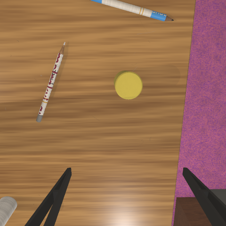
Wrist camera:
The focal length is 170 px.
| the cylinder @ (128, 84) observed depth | 21.2 cm. |
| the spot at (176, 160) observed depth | 30.2 cm. |
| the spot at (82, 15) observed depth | 23.8 cm. |
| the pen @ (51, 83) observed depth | 25.4 cm. |
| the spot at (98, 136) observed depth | 28.6 cm. |
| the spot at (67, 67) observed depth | 25.6 cm. |
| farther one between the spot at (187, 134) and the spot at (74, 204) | The spot at (187, 134). |
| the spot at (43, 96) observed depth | 26.6 cm. |
